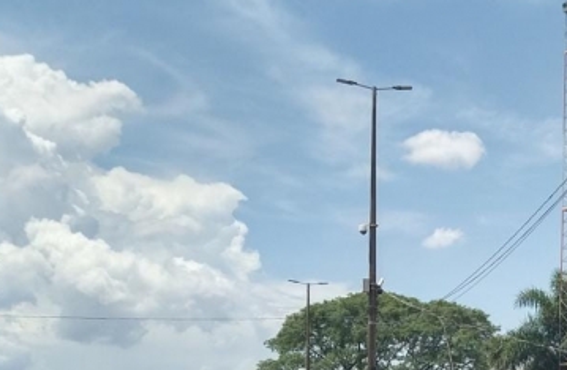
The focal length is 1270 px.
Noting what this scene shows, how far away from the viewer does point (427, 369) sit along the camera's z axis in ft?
229

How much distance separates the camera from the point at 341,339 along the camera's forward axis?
237 feet

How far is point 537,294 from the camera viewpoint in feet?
182

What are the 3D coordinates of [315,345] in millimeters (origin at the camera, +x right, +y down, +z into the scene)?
(1838, 9337, 73392)

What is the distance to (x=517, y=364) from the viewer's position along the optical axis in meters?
55.6

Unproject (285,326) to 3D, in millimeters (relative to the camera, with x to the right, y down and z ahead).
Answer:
(94, 8451, 75446)

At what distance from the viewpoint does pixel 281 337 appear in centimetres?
7499

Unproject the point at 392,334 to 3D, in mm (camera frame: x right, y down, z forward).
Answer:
(6108, 8365, 70502)

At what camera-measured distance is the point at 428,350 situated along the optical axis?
69881 mm

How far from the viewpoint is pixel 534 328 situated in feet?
180

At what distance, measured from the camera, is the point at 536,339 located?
180 ft

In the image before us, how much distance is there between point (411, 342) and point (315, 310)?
6.42m

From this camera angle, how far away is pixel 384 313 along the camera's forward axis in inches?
2844
